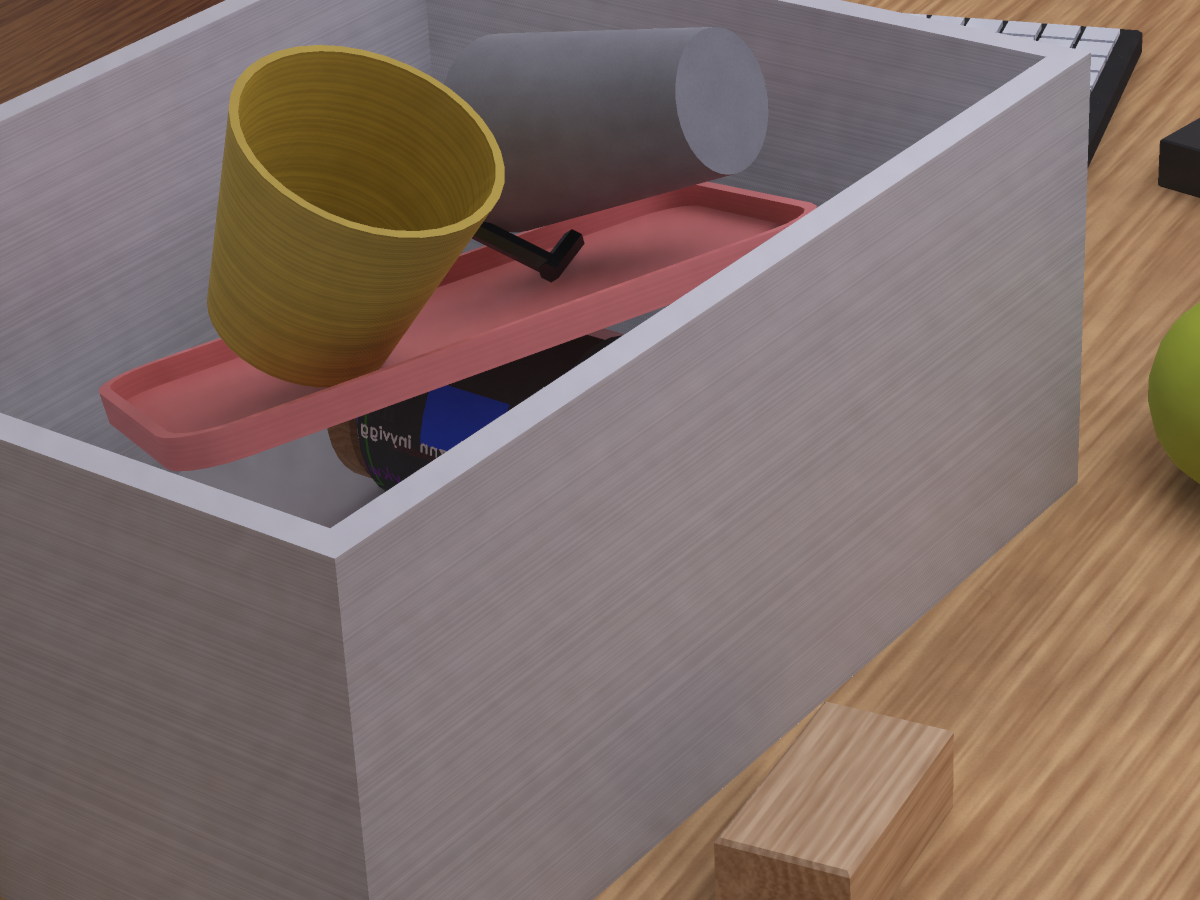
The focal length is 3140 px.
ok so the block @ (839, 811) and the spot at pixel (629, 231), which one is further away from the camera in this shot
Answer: the spot at pixel (629, 231)
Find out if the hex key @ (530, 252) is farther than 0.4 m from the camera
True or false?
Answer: true
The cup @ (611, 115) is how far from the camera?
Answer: 1.031 m
